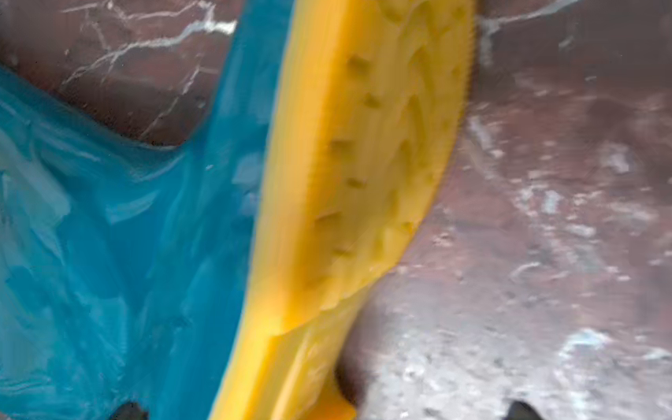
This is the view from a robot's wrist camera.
Query: What's the range from the camera to the point at (638,322)? Tell me briefly.
Result: Approximately 7.0 inches.
Query: Quick one: depth of the point at (105,137)? Answer in a sentence.
Result: The camera is 8.8 inches from the point at (105,137).
Query: Which is nearest the camera out of the point at (90,228) and the point at (403,168)? Tell me briefly.
Result: The point at (403,168), by the look of it.
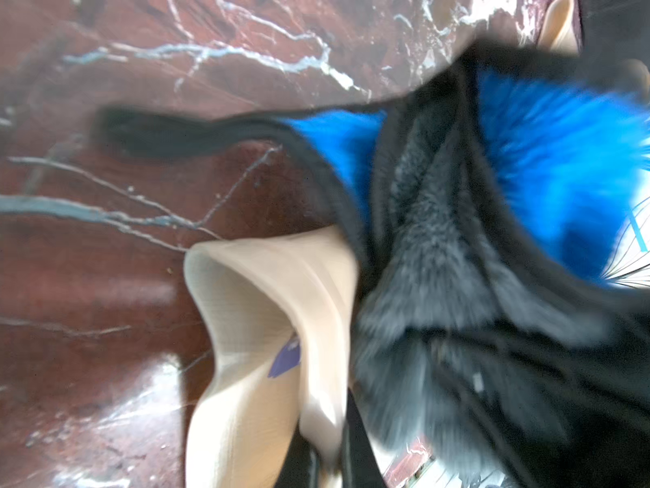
Query: What's the range from the camera to the point at (544,138)? Tell me briefly.
Result: Approximately 2.4 inches.
Query: Quick one: depth of the point at (49,417)? Answer in a sentence.
Result: The camera is 3.2 inches from the point at (49,417).
